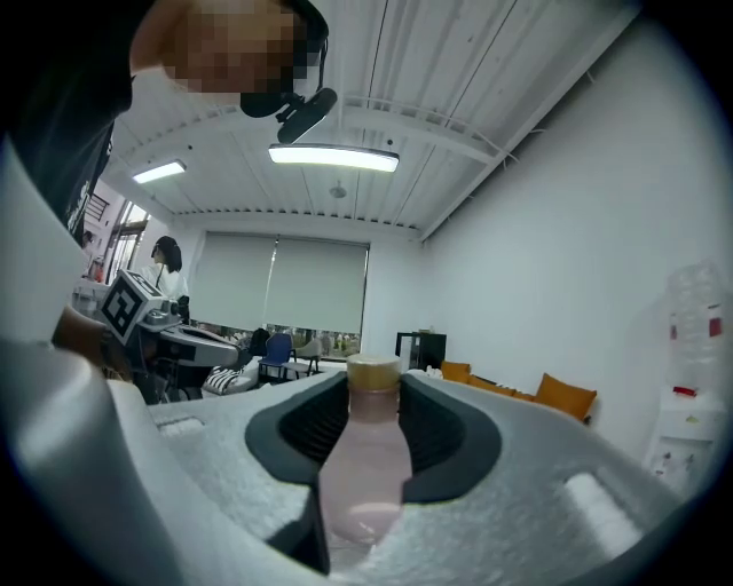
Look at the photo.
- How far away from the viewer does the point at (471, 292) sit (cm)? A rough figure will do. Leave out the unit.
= 203
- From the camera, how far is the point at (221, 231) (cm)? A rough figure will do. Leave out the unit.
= 300
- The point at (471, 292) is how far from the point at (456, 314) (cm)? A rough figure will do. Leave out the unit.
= 42
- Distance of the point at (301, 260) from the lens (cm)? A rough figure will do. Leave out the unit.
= 331
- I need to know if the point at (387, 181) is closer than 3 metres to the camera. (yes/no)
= yes
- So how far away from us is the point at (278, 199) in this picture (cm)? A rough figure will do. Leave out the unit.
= 266
